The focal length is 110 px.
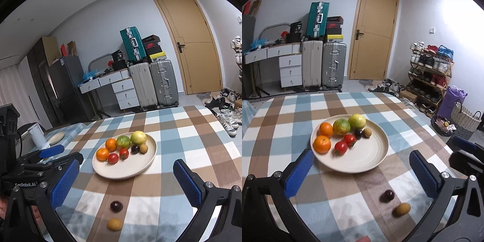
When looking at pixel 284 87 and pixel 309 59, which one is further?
pixel 284 87

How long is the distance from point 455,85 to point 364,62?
1781 millimetres

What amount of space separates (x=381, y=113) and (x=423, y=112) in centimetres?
136.5

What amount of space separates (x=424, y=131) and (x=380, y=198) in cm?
30.9

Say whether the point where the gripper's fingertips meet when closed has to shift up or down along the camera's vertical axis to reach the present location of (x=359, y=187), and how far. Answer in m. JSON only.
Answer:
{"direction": "down", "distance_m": 0.108}

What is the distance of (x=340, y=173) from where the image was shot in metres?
0.23

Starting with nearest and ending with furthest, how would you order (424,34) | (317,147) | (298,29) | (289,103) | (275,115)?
(317,147), (275,115), (289,103), (298,29), (424,34)

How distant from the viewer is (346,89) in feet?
5.98

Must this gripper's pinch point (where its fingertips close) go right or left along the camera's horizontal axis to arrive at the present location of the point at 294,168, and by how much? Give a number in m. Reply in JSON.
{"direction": "left", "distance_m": 0.051}

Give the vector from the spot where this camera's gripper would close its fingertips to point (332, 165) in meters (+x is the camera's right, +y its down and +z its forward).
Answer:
(-0.064, 0.067, 0.099)

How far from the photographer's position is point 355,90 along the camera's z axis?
1.84m

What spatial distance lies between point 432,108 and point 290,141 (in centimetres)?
171.4

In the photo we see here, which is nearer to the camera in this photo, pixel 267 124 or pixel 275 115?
pixel 267 124

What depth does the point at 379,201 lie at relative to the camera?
18.6 cm

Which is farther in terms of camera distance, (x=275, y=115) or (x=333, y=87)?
(x=333, y=87)

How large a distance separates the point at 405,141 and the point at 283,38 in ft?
6.72

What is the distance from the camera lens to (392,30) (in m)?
1.87

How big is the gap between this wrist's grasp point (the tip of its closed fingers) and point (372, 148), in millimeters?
173

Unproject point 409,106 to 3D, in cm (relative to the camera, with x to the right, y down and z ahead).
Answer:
(61.4, -18.7, 142.1)

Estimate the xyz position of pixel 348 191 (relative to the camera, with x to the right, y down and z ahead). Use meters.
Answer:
(-0.027, 0.142, 0.196)

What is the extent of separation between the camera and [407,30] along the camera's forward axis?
1.68 meters

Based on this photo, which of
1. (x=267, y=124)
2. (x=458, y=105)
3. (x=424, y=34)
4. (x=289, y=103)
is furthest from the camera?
(x=424, y=34)

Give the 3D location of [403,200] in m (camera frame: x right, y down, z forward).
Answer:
(0.086, 0.168, 0.187)

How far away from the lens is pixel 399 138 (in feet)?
1.14

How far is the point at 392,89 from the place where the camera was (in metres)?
2.06

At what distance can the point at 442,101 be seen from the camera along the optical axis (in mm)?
1221

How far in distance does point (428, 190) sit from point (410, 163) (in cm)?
4.2
